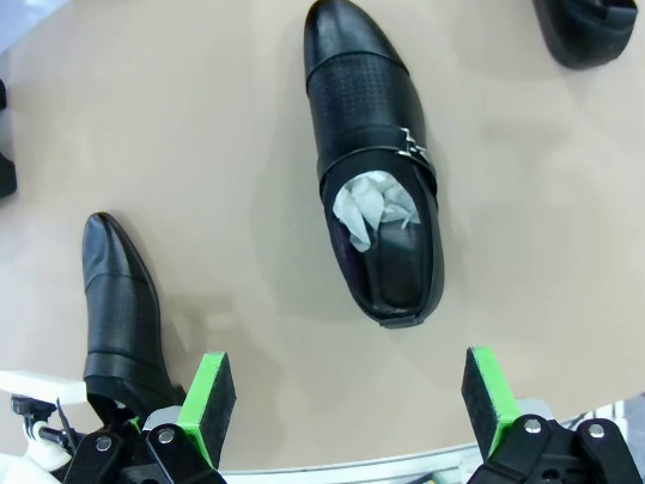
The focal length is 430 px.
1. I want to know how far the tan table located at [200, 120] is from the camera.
Around 39.6 centimeters.
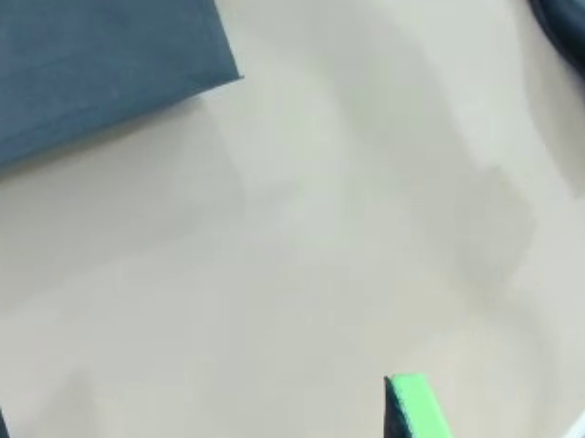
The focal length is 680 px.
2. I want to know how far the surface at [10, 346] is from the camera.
Around 35.2 centimeters.
